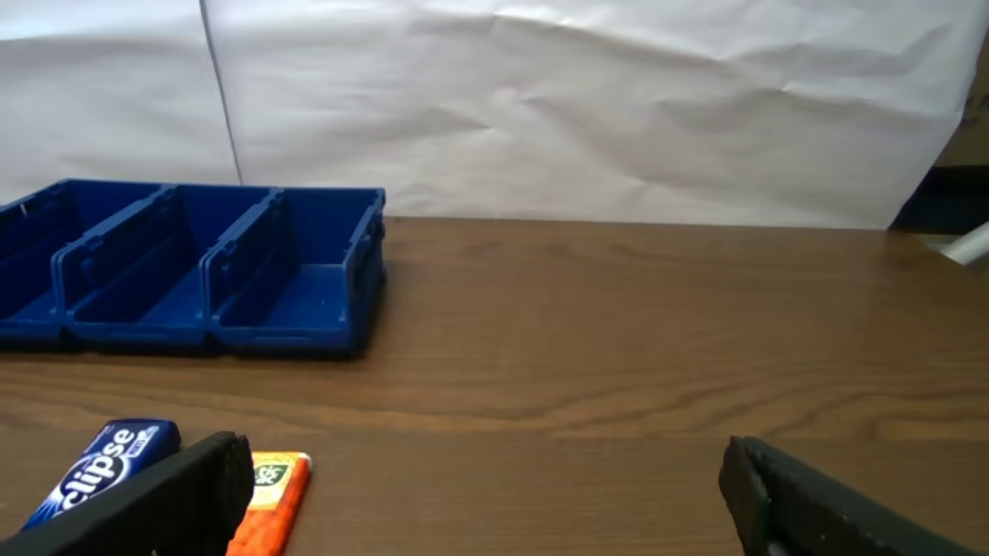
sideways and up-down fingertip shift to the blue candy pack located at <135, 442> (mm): left: 196 / down: 131
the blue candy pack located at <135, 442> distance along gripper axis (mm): 122
